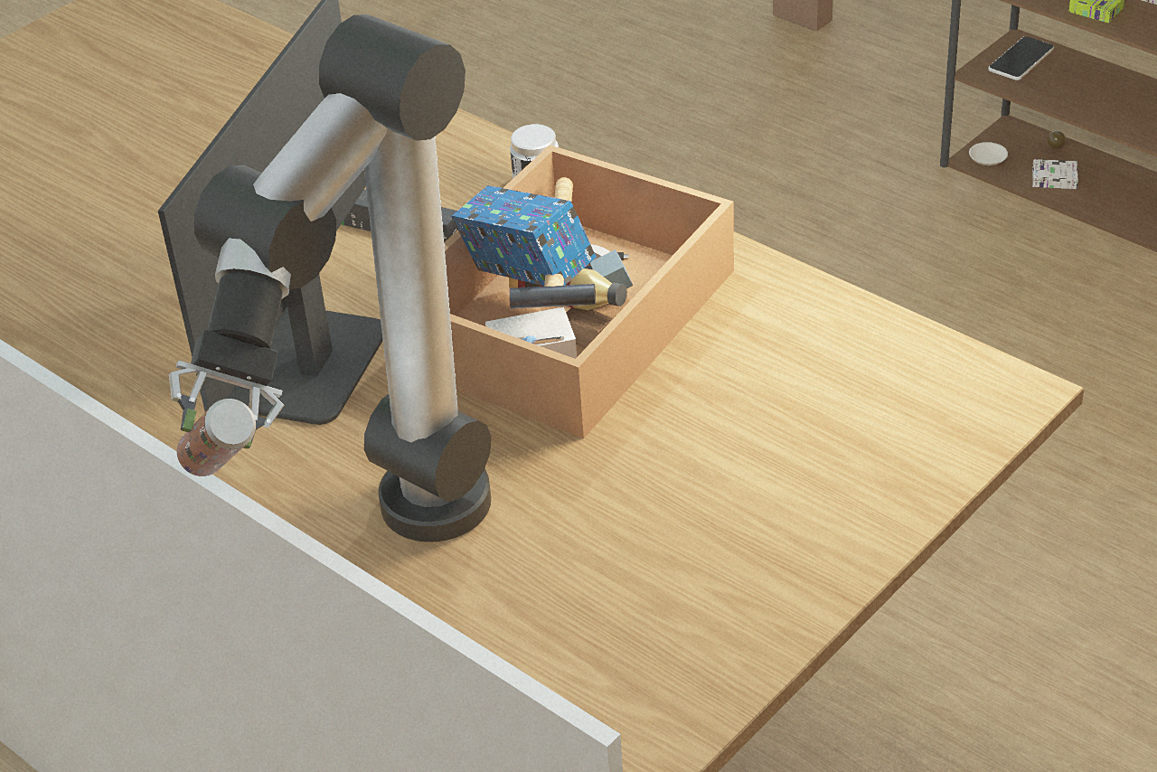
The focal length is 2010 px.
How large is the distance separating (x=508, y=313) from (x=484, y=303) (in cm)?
4.2

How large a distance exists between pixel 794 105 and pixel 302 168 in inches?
107.31

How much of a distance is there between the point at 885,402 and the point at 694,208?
1.315 feet

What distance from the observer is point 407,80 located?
6.754 feet

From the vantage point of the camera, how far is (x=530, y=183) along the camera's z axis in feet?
9.362

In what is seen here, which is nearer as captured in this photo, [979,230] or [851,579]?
[851,579]

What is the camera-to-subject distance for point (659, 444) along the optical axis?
257.4cm

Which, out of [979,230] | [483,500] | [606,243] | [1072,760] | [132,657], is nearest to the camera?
[483,500]

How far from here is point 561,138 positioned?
4653 millimetres

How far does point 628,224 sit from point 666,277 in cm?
25.0

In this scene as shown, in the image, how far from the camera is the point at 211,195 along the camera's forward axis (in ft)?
7.138

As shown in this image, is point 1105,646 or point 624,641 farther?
point 1105,646

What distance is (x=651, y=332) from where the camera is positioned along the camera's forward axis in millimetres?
2665

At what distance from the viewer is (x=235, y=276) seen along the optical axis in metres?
2.144

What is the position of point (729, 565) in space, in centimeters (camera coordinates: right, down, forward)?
(18.1, 21.4, 240.5)

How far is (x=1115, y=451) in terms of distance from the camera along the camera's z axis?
3.757 meters

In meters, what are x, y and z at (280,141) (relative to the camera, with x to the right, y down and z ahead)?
(-0.375, -0.308, 2.536)
